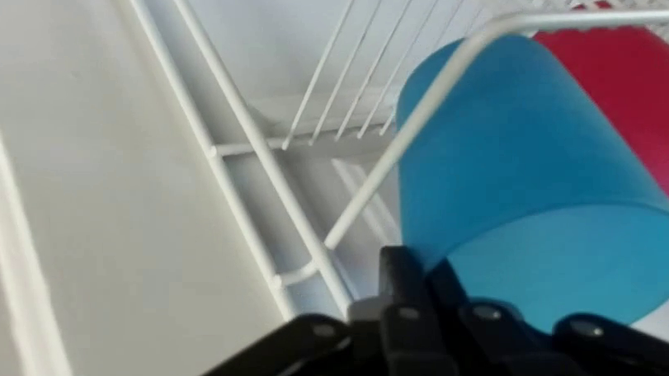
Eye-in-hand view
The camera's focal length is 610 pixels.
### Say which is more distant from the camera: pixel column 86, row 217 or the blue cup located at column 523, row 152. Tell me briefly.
pixel column 86, row 217

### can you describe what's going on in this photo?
a black gripper is reaching up to a blue plastic cup that's sitting tilted in a white wire rack. there's something red behind the cup, and the surfaces around the rack are pale.

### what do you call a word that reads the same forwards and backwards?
a palindrome

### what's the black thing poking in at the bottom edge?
it looks like the robot's gripper, with dark jointed fingers.

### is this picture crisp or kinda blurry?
kinda blurry

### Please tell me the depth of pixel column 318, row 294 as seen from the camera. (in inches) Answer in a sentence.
Pixel column 318, row 294 sits about 8.7 inches away.

